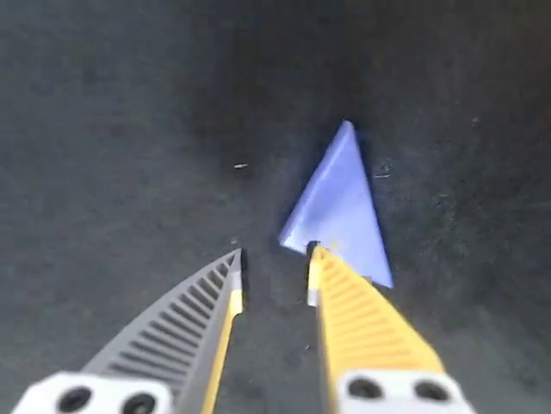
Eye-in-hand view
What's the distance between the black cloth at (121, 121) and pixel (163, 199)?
It comes to 0.030 m.
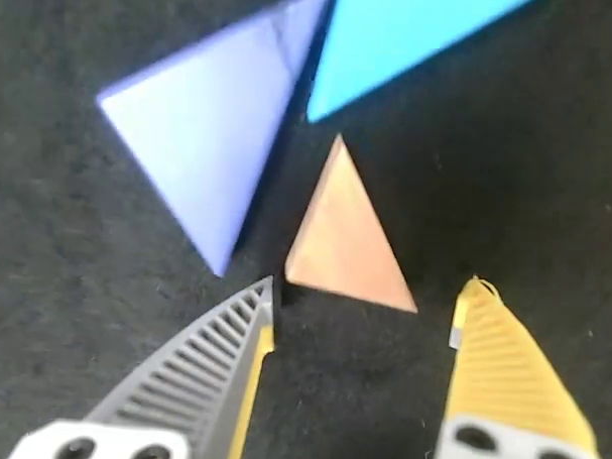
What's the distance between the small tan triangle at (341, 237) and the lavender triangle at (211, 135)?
It comes to 0.039 m.
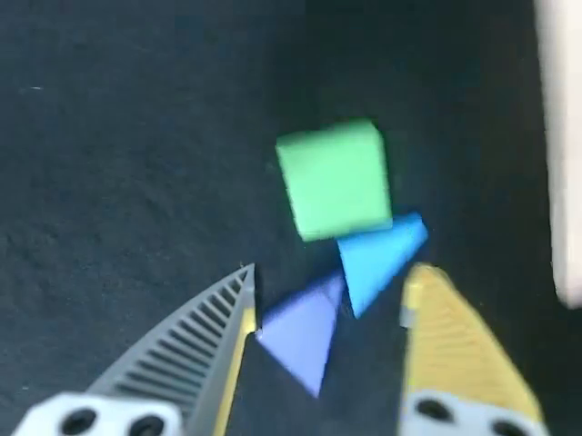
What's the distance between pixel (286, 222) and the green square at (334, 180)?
It comes to 0.028 m.
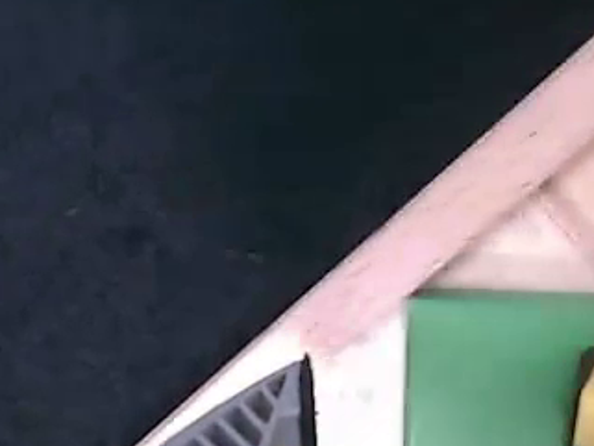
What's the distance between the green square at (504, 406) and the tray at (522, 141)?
It comes to 0.041 m.
